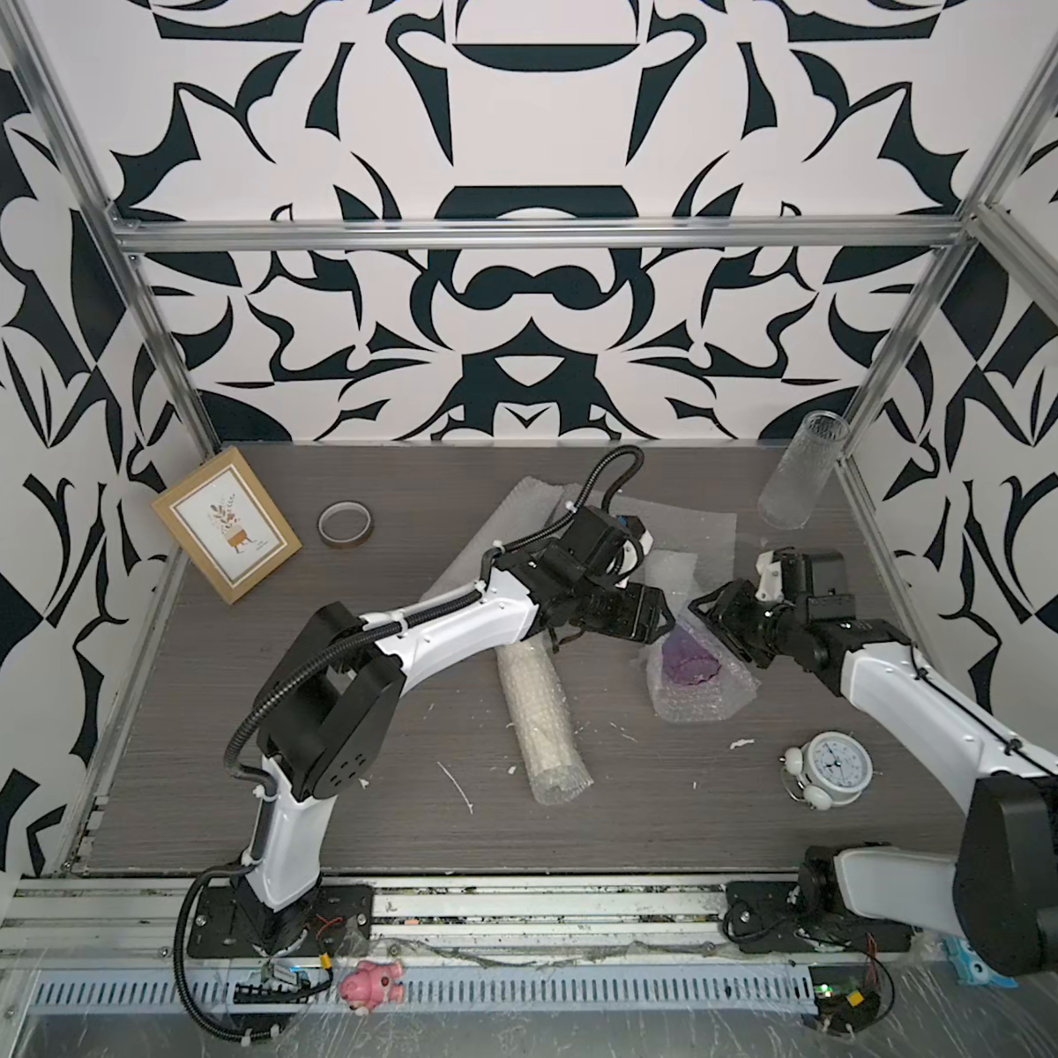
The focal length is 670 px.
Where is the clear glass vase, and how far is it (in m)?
(791, 491), 1.090 m
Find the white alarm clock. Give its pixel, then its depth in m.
(832, 769), 0.826 m
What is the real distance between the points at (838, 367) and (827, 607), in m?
0.63
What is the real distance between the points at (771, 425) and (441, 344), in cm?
62.6
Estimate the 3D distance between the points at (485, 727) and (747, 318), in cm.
75.5
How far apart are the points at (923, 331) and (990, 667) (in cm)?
51.6
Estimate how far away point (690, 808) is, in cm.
84.4
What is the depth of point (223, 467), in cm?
97.3
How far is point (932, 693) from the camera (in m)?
0.54
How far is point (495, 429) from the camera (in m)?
1.25
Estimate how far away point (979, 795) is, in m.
0.44
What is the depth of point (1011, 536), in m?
0.87
